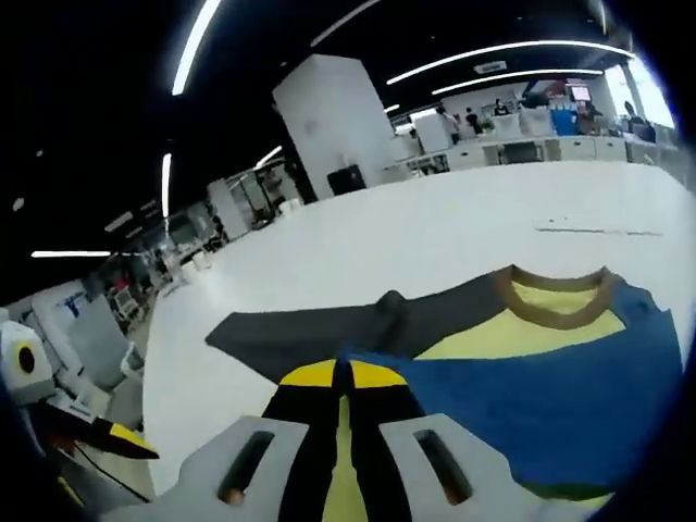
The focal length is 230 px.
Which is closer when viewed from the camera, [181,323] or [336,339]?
[336,339]

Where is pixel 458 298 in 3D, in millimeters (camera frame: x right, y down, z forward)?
(116, 37, 212)

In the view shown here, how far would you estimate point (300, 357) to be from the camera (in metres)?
0.234

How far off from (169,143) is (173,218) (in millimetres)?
3390

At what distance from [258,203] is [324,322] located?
6.900 m

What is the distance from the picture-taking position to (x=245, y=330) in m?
0.329

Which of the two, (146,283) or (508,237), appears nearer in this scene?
(508,237)

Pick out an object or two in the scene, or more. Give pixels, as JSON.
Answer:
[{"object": "garment", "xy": [544, 381]}]

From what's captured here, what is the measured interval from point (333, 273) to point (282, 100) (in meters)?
3.442

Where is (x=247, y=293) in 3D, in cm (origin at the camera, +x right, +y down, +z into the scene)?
(-21.3, 6.9, 47.6)

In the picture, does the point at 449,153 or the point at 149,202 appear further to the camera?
the point at 149,202

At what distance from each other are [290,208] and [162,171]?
423.3 cm

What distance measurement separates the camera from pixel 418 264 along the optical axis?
31.8cm

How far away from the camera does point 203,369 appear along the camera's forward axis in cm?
26.8

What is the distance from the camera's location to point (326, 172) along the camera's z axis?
2.941 m

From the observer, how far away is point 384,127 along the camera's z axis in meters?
2.843

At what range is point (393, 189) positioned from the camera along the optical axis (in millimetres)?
892

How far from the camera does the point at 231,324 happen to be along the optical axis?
0.361 meters
